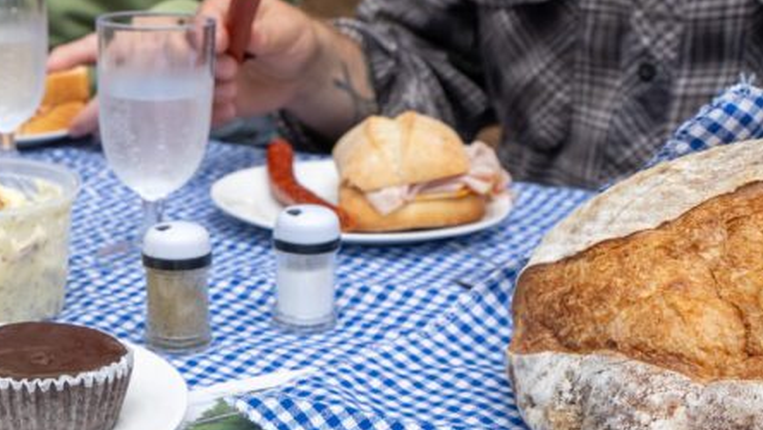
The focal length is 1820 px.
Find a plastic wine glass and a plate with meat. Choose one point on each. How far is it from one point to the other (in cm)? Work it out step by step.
Plastic wine glass: pixel (153, 104), depth ≈ 96.5 cm
Plate with meat: pixel (378, 184), depth ≈ 103.6 cm
Gap in the image plane ≈ 13.4 cm
Depth gap = 103.6 - 96.5 = 7.1 cm
Straight-line distance = √(gap in the image plane² + depth gap²) = √(13.4² + 7.1²) = 15.2 cm
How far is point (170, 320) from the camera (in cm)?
88.5
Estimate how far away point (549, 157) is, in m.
1.414
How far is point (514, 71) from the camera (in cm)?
141.4
